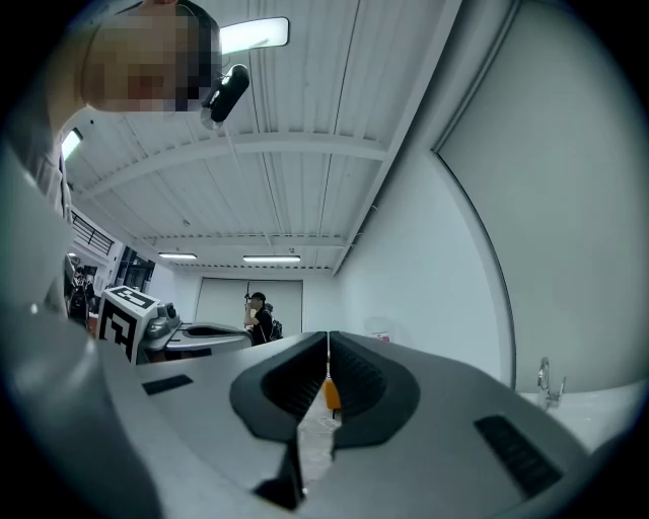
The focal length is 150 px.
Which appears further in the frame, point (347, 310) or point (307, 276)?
point (307, 276)

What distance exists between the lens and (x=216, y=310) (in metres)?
4.264

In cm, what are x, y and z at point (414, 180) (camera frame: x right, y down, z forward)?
(80.4, -70.6, 119.2)

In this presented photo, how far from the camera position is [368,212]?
7.665ft

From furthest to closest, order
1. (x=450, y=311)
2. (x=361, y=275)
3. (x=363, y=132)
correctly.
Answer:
1. (x=361, y=275)
2. (x=363, y=132)
3. (x=450, y=311)

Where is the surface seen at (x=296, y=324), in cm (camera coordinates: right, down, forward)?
(-90.5, 205.9, 445.2)

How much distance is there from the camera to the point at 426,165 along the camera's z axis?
1.007 m

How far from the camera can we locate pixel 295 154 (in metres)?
1.470

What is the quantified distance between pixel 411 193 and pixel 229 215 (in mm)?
2655

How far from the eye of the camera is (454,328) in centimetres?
75.8

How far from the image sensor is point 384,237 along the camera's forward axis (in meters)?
1.816

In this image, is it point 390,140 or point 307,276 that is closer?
point 390,140

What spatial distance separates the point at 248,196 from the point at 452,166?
2305 millimetres

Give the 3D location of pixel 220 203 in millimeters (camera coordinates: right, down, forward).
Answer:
(-1634, -856, 2021)

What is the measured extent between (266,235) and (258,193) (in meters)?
0.924

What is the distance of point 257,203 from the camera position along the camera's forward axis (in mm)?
2112

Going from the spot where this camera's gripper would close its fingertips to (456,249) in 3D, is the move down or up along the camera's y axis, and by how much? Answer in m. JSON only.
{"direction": "up", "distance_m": 0.107}

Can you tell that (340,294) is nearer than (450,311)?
No

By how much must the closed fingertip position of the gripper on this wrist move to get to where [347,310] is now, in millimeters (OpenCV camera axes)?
(524, 1218, 3463)

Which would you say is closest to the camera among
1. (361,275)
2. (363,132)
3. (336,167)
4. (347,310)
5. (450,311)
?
(450,311)

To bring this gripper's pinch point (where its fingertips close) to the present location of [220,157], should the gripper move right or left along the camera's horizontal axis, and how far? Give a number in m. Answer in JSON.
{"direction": "left", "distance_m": 1.205}

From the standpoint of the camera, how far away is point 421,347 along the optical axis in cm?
104.7

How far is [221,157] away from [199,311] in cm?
512.8

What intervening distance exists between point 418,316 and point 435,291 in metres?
0.306

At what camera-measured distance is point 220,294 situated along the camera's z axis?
14.715 ft

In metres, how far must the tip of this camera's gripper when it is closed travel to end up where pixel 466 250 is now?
1.053

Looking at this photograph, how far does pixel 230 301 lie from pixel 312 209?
4.226 metres
